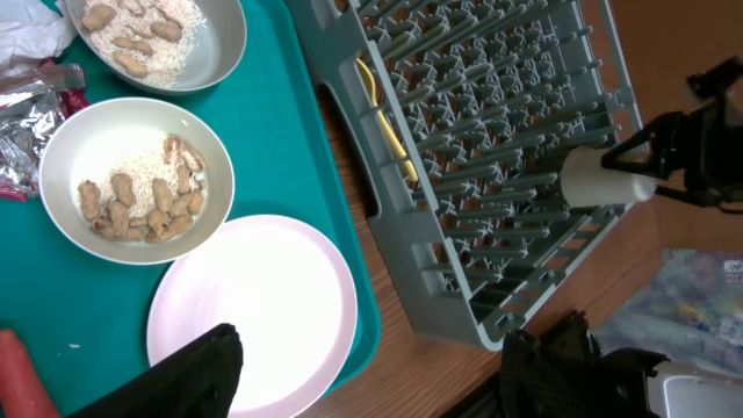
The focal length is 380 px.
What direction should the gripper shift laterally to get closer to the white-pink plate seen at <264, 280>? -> left
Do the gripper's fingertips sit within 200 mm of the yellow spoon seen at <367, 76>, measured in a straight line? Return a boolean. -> false
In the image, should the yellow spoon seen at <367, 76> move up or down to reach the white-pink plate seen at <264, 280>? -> down
